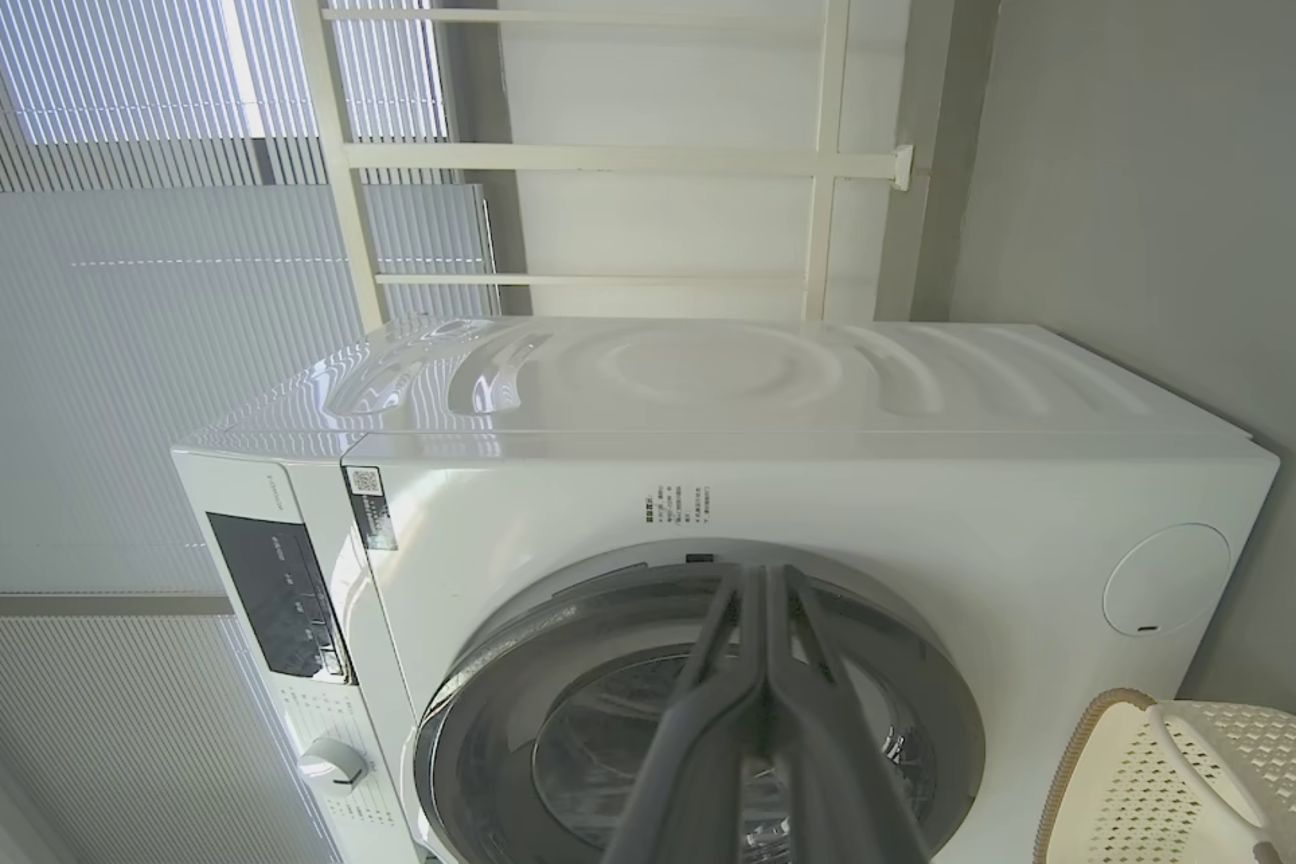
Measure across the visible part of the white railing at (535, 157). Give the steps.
Physical size ≈ 86.3 cm
Edge pixels: (326, 162), (911, 150)
Size in pixels = √((911 - 326)² + (162 - 150)²) = 585 px
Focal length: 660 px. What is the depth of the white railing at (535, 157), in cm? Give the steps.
Depth = focal length · physical size / size in pixels = 660 · 86.3 / 585 = 97.4 cm
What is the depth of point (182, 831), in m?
1.627
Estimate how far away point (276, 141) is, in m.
1.028
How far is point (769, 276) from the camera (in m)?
1.134
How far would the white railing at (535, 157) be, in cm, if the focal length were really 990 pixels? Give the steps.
Depth = focal length · physical size / size in pixels = 990 · 86.3 / 585 = 146.0 cm
